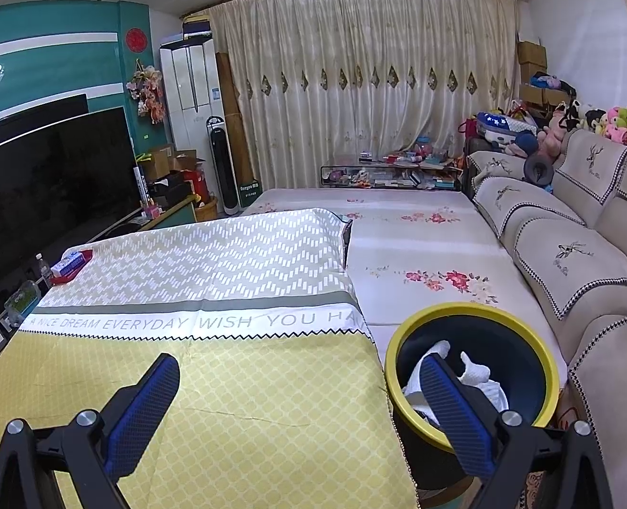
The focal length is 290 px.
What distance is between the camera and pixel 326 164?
9.417 ft

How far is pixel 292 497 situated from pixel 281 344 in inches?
6.43

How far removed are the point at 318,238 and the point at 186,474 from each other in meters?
0.378

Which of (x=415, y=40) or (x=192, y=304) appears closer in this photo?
(x=192, y=304)

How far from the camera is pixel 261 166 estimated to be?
117.01 inches

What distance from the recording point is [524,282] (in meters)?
1.135

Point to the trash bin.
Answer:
[473,383]

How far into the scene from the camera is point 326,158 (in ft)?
9.352

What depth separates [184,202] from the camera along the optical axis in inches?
83.86

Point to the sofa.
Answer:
[610,388]

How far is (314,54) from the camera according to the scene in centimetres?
234.3

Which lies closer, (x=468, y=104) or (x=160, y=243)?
(x=160, y=243)

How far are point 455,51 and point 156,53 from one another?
2759 mm

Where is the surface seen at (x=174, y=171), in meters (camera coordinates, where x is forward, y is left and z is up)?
(2.136, 1.123, 0.699)

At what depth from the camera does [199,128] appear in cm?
237.1

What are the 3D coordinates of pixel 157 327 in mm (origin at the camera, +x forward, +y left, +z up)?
(332, 200, -92)

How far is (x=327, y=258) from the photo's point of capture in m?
0.426

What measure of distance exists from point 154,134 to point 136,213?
34.40 inches

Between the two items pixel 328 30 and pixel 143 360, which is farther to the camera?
pixel 328 30
